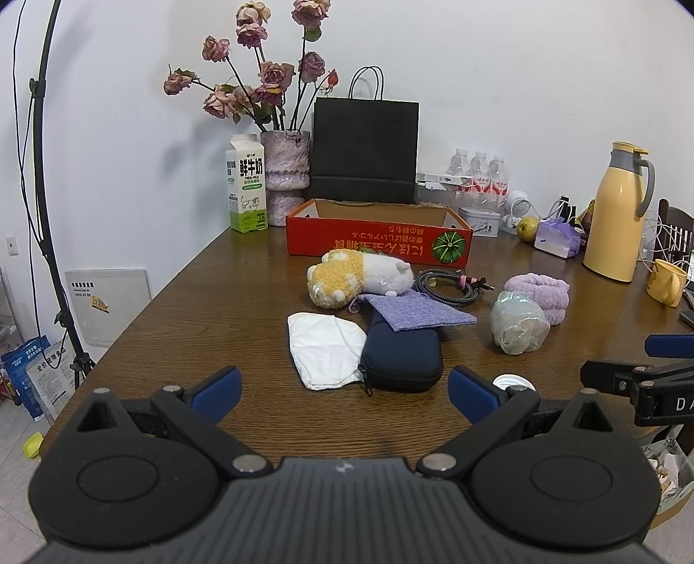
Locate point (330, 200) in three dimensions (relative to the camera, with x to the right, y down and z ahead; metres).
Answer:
(-0.035, -0.214, 0.763)

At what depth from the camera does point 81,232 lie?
861mm

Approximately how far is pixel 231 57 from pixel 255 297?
0.744 metres

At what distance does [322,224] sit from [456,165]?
523 mm

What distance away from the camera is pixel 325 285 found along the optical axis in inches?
14.58

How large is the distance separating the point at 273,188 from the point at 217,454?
29.64 inches

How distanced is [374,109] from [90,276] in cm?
110.0

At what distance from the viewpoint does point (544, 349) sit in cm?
32.3

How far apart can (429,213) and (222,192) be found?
0.574 metres

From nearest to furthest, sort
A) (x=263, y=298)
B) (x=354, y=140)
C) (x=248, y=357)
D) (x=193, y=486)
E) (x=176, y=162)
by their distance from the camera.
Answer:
1. (x=193, y=486)
2. (x=248, y=357)
3. (x=263, y=298)
4. (x=354, y=140)
5. (x=176, y=162)

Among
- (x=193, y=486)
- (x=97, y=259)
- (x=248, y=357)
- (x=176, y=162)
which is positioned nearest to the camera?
(x=193, y=486)

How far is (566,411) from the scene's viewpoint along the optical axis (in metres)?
0.071

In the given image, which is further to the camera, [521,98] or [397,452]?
[521,98]

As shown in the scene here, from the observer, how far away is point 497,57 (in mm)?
712

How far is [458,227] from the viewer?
62.1 centimetres

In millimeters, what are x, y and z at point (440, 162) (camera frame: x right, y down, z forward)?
(275, -365, 854)

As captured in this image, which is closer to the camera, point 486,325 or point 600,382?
point 600,382

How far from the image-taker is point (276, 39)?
2.257 feet

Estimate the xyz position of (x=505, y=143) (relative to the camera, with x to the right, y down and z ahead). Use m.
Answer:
(0.486, -0.442, 0.828)

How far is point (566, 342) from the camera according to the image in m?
0.332

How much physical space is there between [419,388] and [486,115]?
87.7 cm

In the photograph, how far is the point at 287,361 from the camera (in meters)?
0.303

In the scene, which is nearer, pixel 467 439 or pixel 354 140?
pixel 467 439
